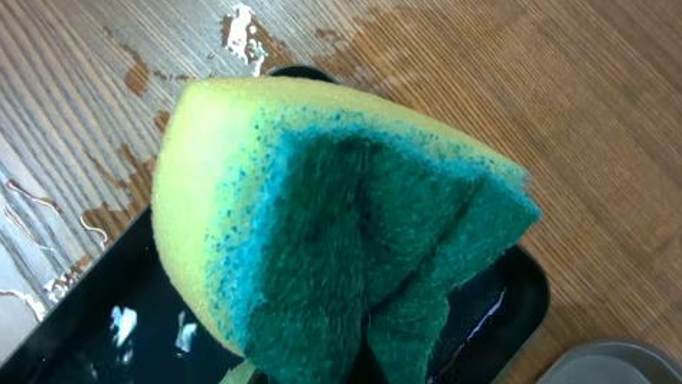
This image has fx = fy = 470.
What's the distance to point (163,308) from the camera position?
a. 4.8in
b. 2.3in
c. 10.3in
Answer: c
Please report the distance between the lens and point (457,111).
a. 5.1in
b. 2.4in
c. 11.1in
Answer: c
What's the depth to point (85,123)?
a. 5.5in
b. 10.4in
c. 2.9in
d. 1.5in
Answer: b
